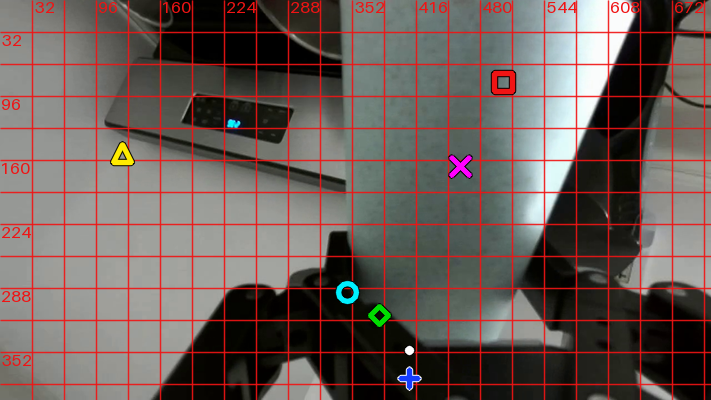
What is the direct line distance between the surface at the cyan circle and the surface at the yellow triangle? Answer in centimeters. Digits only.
96.1

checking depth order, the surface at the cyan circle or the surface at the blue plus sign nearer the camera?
surface at the blue plus sign

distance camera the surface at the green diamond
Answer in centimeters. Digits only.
9.7

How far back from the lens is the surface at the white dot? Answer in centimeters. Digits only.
8.5

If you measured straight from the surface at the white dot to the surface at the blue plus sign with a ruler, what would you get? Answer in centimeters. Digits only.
1.0

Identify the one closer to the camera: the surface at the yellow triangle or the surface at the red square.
surface at the red square

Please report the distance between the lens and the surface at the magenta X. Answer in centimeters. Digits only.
10.5

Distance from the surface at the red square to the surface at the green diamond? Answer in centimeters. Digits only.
6.1

